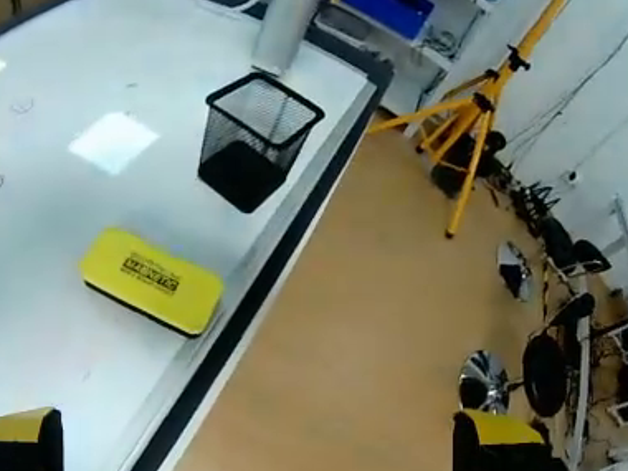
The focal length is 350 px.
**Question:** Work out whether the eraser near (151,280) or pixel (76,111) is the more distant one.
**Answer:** Pixel (76,111).

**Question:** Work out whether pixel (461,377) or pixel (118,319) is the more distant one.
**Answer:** Pixel (461,377).

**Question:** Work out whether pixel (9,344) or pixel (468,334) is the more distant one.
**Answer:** Pixel (468,334).

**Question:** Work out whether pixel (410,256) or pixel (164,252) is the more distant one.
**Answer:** Pixel (410,256).

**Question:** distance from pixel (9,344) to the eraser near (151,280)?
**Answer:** Approx. 136 millimetres.

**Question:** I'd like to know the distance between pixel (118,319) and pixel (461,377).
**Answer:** Approx. 1426 millimetres.

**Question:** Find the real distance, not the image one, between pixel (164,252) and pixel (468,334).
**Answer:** Approx. 1506 millimetres.

